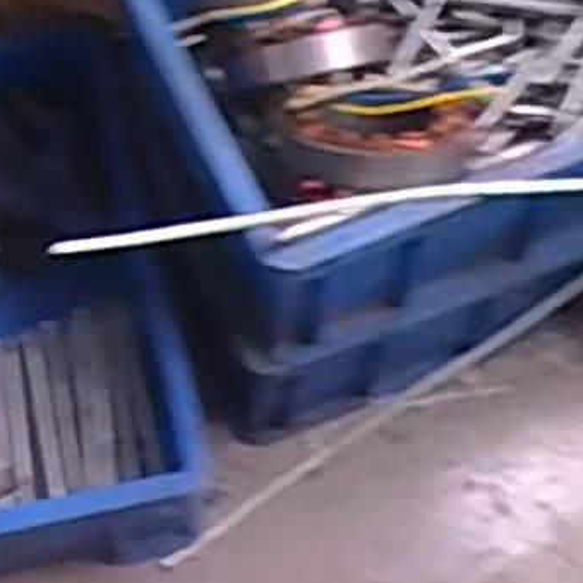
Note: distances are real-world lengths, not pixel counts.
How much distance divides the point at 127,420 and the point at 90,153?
0.235 meters

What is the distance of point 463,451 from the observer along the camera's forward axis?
959mm

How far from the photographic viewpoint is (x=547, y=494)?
37.23 inches

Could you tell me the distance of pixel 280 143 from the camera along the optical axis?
2.691 ft

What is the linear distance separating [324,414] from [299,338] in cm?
17.4

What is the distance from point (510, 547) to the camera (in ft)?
3.046

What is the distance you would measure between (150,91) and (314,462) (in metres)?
0.314

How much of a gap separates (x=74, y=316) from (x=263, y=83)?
0.243 meters

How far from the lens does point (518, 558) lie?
0.925m

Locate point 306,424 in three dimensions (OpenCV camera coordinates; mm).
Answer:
(11, 104, 962)

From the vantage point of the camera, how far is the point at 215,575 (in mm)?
885

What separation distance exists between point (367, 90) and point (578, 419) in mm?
364

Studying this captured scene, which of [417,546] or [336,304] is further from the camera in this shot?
[417,546]

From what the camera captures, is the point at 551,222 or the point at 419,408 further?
the point at 419,408

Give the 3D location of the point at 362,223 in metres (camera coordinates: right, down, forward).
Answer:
(0.042, -0.040, 0.715)

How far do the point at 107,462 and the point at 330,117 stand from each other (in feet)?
0.986

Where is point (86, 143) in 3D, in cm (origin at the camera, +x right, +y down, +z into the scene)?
(-16.6, -12.0, 96.8)

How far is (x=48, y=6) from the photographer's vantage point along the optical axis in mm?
917

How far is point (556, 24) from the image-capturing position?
0.879 m

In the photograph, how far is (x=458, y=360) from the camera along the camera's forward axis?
38.25 inches
